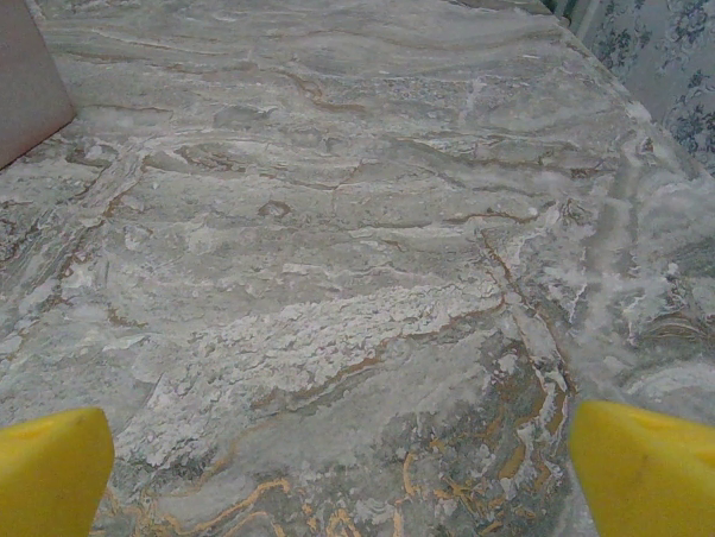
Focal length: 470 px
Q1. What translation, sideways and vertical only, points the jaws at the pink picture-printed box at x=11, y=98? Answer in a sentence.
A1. To aim the arm at the pink picture-printed box, jog it 15.8cm left and 4.5cm up.

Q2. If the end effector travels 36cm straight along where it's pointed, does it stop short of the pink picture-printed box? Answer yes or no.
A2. no

